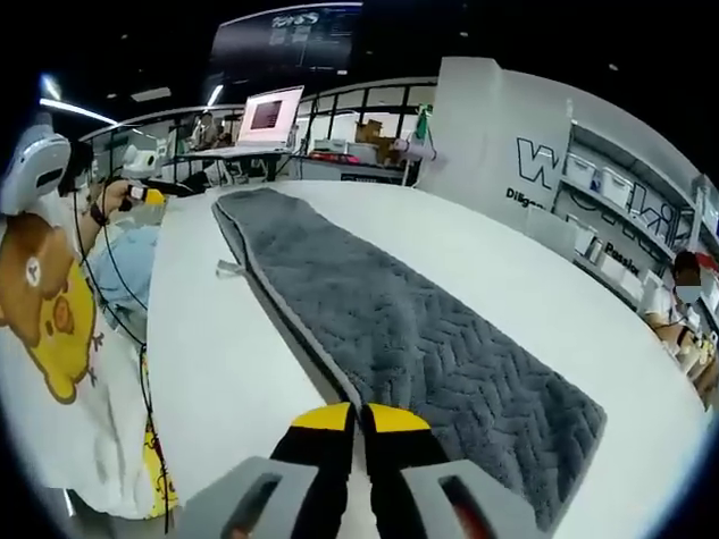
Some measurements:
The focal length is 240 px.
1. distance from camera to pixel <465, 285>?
~12.7 inches.
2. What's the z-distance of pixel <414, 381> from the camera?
~5.6 inches.
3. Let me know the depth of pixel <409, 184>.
~111.8 inches.
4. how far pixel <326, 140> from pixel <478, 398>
~126.2 inches.
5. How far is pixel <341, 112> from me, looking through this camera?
~173.6 inches.
